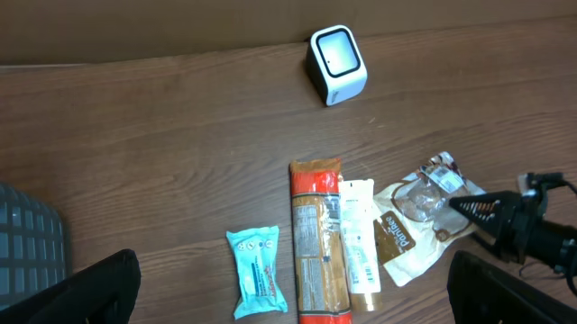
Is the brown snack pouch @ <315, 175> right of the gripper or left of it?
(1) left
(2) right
2
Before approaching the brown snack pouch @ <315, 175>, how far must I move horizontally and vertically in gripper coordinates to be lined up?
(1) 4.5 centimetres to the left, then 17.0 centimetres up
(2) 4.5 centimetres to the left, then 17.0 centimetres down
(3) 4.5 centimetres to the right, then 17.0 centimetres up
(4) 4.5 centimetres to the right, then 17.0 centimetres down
4
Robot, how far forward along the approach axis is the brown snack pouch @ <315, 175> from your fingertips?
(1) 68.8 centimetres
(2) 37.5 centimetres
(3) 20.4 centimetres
2
